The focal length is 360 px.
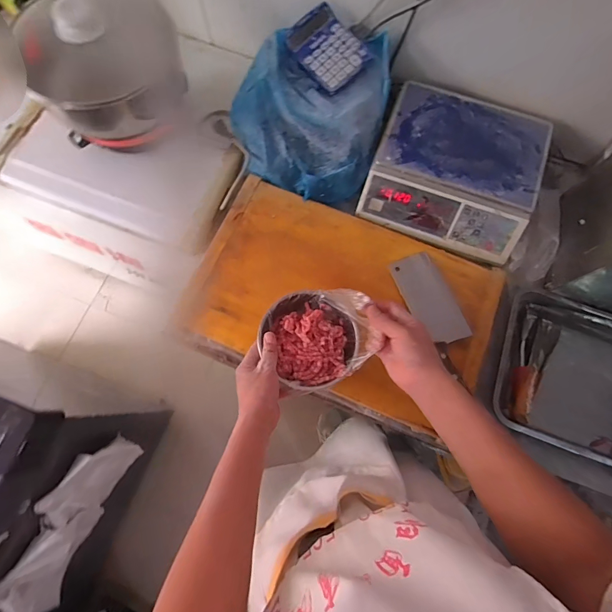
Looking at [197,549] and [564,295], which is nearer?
[197,549]

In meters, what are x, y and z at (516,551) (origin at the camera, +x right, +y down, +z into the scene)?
(0.236, 0.274, 0.401)

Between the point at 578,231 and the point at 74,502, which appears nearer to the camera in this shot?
the point at 578,231

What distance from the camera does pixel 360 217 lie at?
0.788m

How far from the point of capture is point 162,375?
1481 millimetres

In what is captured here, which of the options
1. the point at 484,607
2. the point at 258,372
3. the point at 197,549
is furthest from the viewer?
the point at 258,372

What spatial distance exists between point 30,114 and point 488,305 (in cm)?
109.2

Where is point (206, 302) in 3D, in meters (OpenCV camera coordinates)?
(-0.193, -0.006, 0.695)

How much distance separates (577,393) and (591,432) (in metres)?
0.077

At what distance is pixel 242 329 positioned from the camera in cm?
69.2

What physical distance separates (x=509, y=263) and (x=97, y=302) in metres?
1.628

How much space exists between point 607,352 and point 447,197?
1.523 ft

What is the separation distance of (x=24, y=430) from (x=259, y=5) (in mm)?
1005

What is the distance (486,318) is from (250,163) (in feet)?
1.951

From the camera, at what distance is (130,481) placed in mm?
1338

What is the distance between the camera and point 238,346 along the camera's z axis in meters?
0.695

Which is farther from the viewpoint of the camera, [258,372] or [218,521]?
[258,372]

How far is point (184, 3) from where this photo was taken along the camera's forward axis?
2.691 feet

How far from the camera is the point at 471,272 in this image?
2.411 feet

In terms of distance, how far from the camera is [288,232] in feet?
2.479

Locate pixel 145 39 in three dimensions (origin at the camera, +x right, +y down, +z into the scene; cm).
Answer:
(-32.3, -53.7, 71.2)

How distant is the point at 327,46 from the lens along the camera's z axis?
700 millimetres

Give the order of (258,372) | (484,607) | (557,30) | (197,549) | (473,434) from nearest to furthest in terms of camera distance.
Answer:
(484,607), (197,549), (473,434), (258,372), (557,30)
